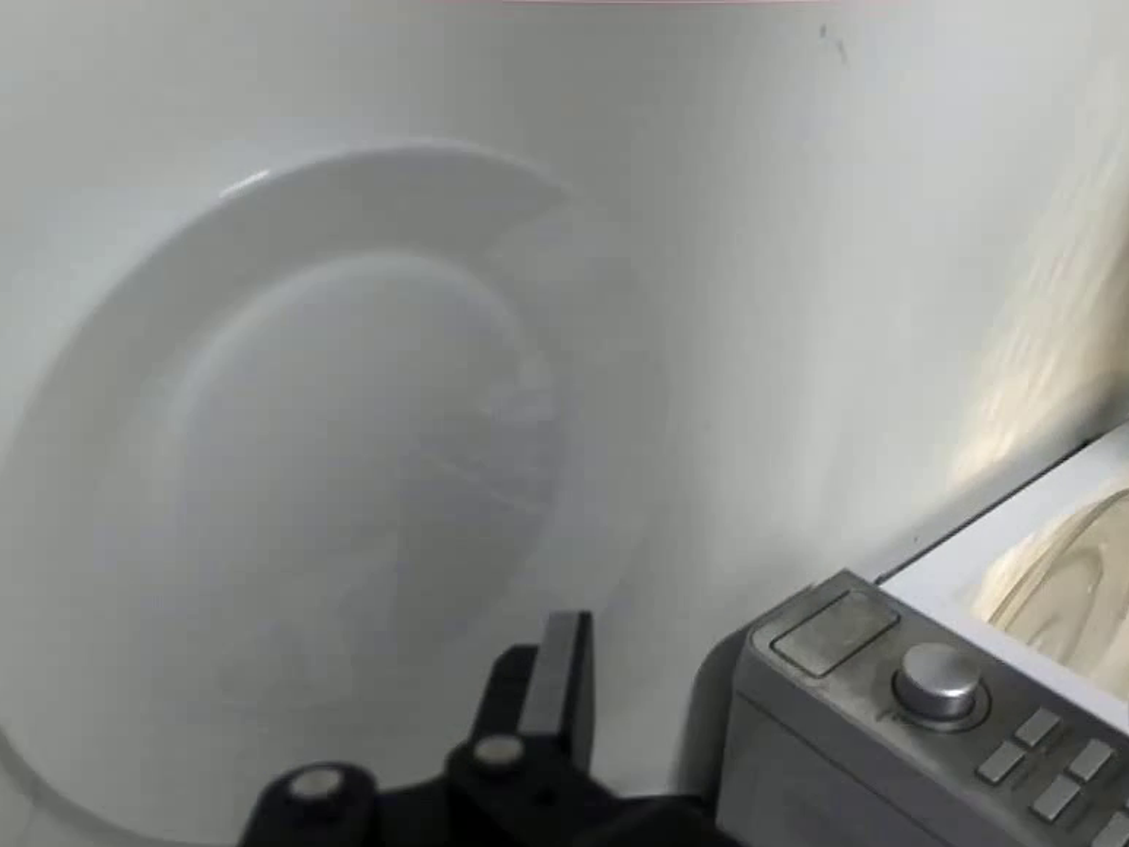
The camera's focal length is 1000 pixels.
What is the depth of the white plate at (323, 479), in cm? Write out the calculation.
Real size ~ 19.6 cm
Opposite edges: (37, 772), (587, 212)
Size in the image = sqrt((587 - 37)**2 + (772 - 212)**2) = 785 px
Distance = focal length * real size / size in the image = 1000 * 19.6 / 785 = 25.0 cm
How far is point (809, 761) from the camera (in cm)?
41.1
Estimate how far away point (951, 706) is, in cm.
38.9
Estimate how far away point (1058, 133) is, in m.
0.452
